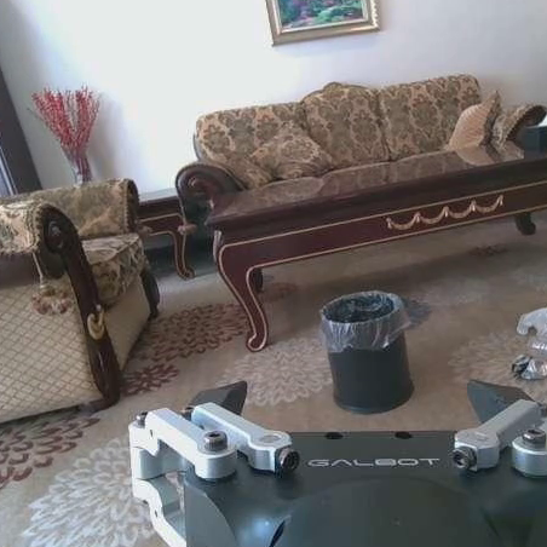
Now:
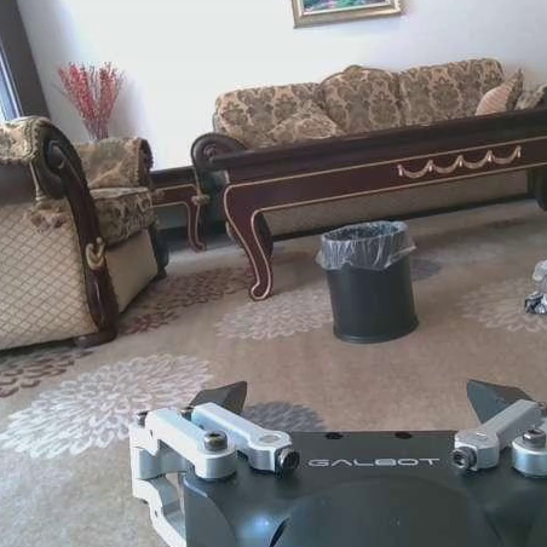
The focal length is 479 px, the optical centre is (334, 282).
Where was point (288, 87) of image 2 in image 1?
[269, 108]
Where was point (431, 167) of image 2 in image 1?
[418, 219]
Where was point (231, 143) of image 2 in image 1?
[216, 173]
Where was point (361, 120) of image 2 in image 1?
[342, 139]
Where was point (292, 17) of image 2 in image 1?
[270, 35]
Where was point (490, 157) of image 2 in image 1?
[474, 207]
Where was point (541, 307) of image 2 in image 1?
[527, 374]
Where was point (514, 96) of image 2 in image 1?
[492, 117]
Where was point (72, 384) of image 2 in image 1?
[85, 463]
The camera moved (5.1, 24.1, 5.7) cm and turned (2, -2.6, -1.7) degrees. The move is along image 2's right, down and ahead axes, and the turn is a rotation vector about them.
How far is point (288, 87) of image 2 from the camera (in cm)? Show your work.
In image 1: (269, 108)
Lens distortion: small
With the camera's turn undone = (269, 108) rotated by (-2, 2.6, 1.7) degrees = (297, 126)
Parallax in y = 126 − 87 = 39 px
Pixels from centre = 126 − 282 = -156 px
Depth = (focal length × move down − pixels from centre × move ahead) ÷ parallax = (479 × 24.1 − (-156) × 5.7) ÷ 39 = (11543.9 − (-889.2)) ÷ 39 = 12433.1 ÷ 39 = 318.8 cm
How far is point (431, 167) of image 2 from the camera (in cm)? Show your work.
In image 1: (418, 219)
Lens distortion: small
With the camera's turn undone = (418, 219) rotated by (-2, 2.6, 1.7) degrees = (442, 238)
Parallax in y = 238 − 167 = 71 px
Pixels from centre = 238 − 282 = -44 px
Depth = (focal length × move down − pixels from centre × move ahead) ÷ parallax = (479 × 24.1 − (-44) × 5.7) ÷ 71 = (11543.9 − (-250.8)) ÷ 71 = 11794.7 ÷ 71 = 166.1 cm
